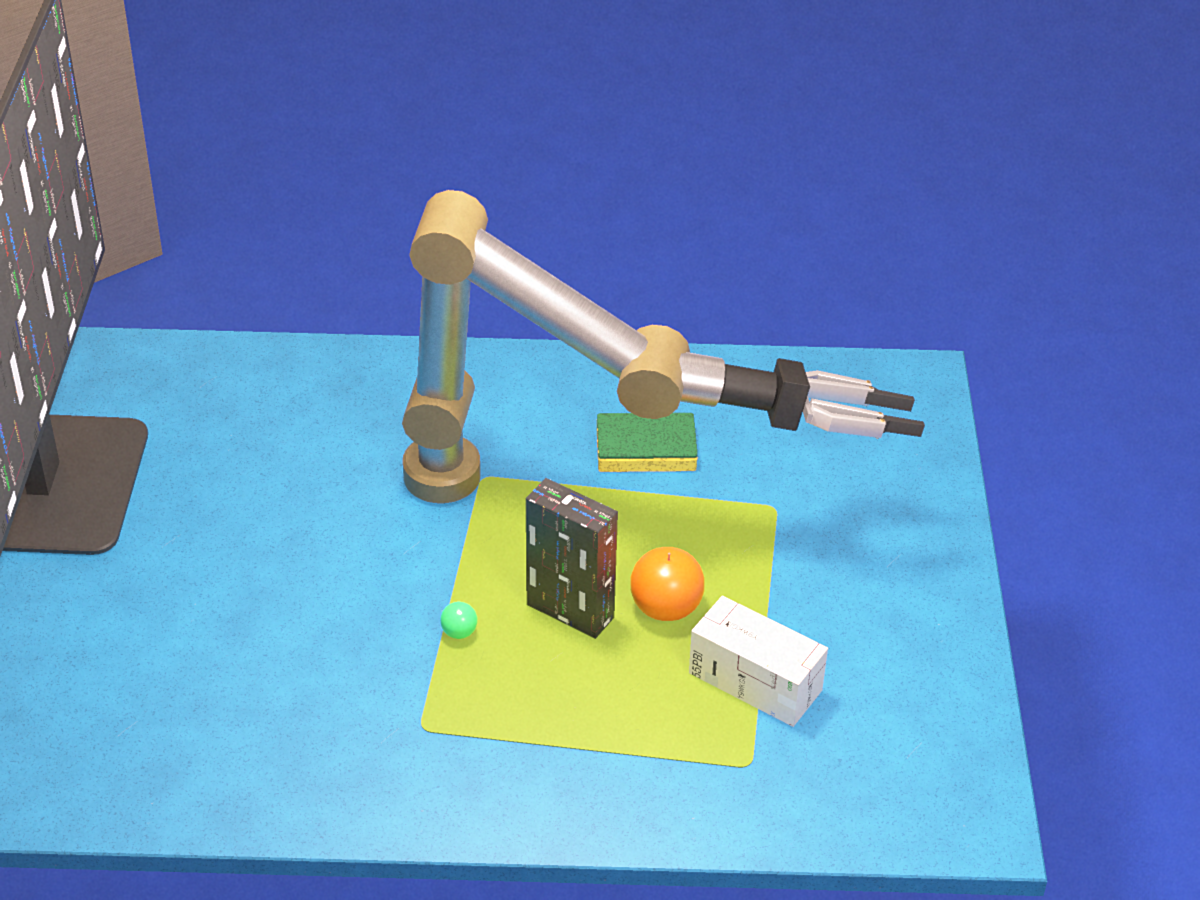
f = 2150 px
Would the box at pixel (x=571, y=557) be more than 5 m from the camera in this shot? no
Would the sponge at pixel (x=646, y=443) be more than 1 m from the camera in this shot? yes
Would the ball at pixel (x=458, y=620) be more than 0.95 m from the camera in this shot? yes
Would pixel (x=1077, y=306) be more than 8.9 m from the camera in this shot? no
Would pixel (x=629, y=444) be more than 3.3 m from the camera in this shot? no
